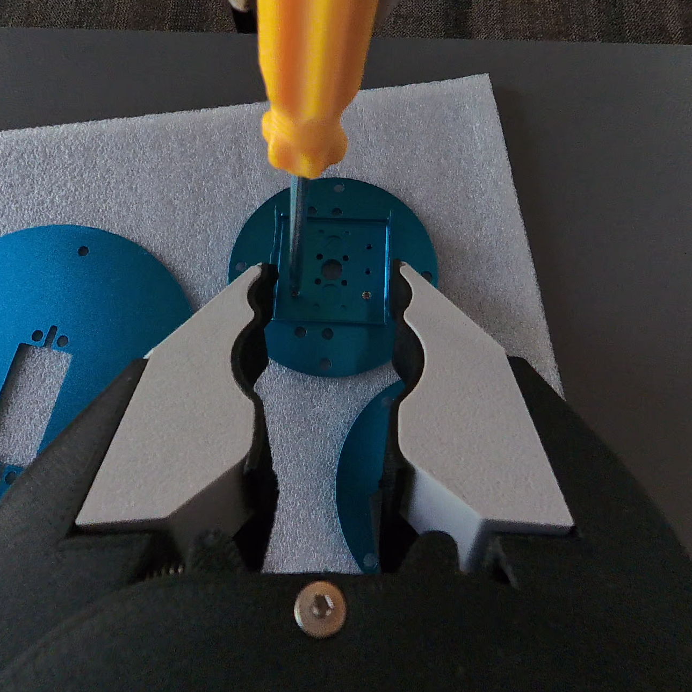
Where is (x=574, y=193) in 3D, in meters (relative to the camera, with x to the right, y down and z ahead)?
(0.093, -0.063, 0.175)

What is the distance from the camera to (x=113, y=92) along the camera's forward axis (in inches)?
7.15

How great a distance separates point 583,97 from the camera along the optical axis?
18.2 centimetres

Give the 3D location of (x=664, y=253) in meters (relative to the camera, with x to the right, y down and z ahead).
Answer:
(0.125, -0.037, 0.171)

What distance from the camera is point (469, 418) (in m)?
0.081

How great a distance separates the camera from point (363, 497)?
0.497 ft

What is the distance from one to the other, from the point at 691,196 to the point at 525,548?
184 millimetres

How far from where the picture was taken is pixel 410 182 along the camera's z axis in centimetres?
17.3

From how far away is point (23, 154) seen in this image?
174 mm

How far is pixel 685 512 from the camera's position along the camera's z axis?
15.6cm

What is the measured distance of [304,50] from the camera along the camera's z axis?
0.198ft

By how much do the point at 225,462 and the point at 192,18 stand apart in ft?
4.282

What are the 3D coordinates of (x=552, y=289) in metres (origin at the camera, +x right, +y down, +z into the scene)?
(0.080, -0.023, 0.169)

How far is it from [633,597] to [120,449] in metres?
0.078

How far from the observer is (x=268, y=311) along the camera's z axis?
128 millimetres
